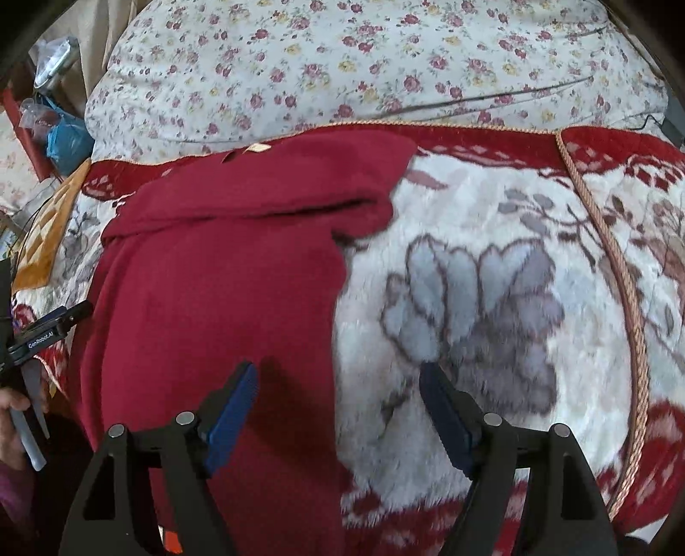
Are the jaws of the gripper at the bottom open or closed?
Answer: They are open.
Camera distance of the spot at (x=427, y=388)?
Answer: 97 millimetres
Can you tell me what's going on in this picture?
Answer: A gripper is held over a plush patterned blanket with a dark red piece of fabric lying on it, while a hand holds another device at the left edge.
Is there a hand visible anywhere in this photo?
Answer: Yes, part of a hand is visible at the left edge.
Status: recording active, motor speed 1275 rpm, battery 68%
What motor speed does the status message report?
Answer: 1275 rpm
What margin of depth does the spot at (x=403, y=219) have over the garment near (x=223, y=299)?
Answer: 33 millimetres
